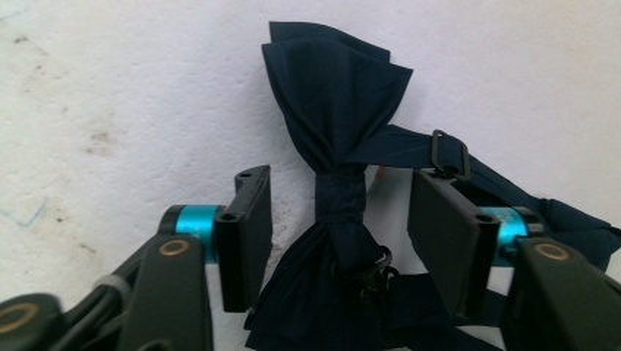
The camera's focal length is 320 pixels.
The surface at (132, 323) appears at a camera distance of 4.7 cm.
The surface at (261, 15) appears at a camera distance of 12.9 cm.
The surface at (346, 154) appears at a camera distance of 10.2 cm.
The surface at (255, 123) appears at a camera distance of 12.5 cm.
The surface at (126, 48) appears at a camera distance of 12.9 cm.
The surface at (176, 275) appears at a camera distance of 5.8 cm.
